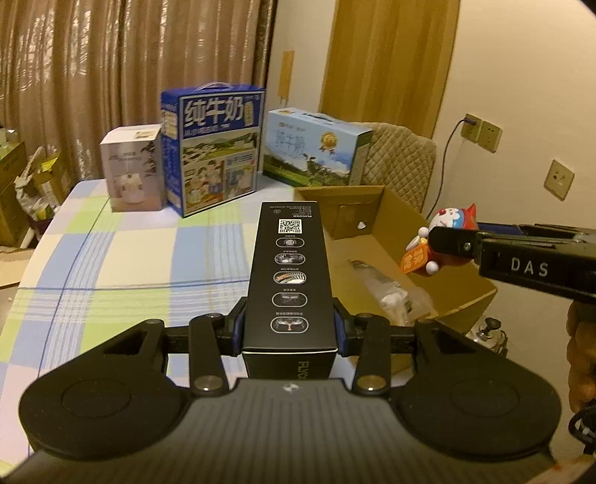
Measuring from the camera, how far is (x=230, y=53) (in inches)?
49.97

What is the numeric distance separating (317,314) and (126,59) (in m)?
1.625

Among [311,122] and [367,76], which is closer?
[311,122]

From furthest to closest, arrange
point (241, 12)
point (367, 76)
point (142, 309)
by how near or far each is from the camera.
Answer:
point (241, 12) > point (367, 76) > point (142, 309)

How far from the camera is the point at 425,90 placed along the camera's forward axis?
837 millimetres

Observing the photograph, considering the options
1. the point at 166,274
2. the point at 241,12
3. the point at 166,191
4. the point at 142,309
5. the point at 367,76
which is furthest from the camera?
the point at 241,12

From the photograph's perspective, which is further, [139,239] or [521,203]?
[521,203]

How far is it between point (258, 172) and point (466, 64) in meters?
0.865

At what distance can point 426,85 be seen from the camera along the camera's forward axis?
82.6 cm

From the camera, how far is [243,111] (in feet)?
1.893

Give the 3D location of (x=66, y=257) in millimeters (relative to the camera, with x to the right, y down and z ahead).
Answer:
(-465, 45, 436)

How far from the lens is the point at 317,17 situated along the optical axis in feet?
2.377

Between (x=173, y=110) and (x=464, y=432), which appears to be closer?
(x=464, y=432)

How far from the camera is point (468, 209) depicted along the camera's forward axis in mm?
181

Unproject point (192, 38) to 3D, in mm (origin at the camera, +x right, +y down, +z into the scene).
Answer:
(-536, -1081, 1172)

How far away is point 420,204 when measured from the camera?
1.043 meters

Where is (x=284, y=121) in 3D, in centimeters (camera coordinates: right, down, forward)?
(-1.8, -31.2, 71.8)

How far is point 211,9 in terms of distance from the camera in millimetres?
1086

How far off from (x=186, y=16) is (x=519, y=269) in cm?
170.1

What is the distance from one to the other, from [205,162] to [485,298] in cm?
58.4

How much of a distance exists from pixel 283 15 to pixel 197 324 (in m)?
1.507

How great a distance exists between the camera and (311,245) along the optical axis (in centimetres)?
16.5

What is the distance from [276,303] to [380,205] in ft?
1.709
